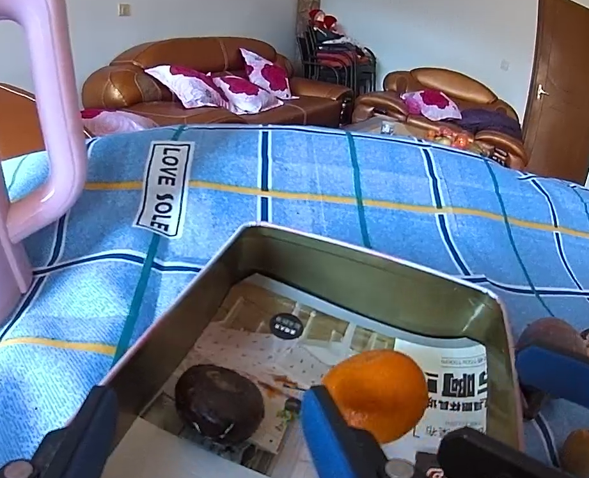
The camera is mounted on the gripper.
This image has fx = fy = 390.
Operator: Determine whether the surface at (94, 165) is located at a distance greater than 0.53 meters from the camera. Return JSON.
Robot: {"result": false}
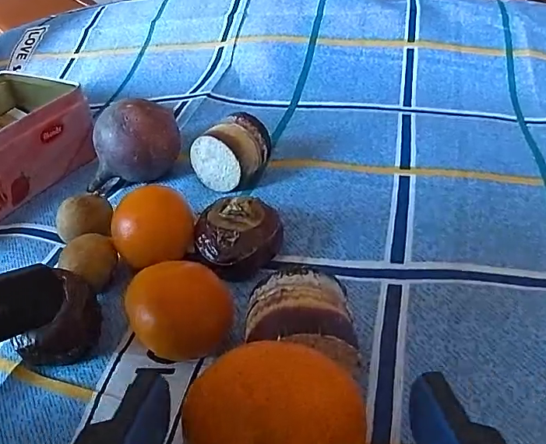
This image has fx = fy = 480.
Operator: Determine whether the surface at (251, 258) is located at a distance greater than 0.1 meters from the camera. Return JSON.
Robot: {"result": true}
